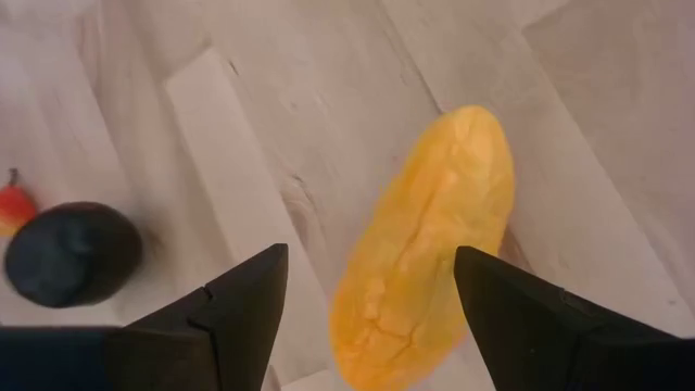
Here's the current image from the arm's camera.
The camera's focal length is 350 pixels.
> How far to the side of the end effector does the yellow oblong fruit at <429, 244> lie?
right by 0.7 in
